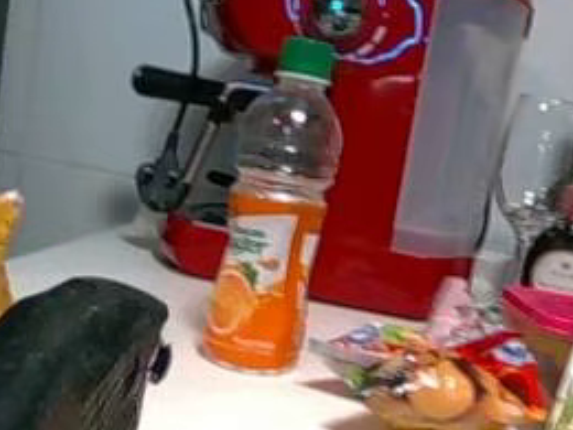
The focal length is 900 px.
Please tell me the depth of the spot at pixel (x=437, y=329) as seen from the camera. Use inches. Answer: 19.1 inches.
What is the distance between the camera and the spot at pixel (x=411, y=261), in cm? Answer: 70.7 centimeters.
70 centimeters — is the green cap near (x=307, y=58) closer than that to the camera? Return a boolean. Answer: True
